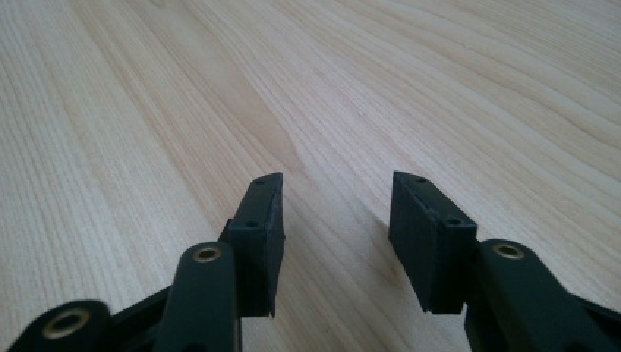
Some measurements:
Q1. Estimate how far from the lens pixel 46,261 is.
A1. approx. 4.1 inches

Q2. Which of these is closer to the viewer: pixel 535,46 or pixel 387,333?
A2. pixel 387,333

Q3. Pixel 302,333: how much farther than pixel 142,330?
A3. approx. 1.3 inches

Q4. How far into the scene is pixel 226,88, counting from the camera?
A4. approx. 5.8 inches

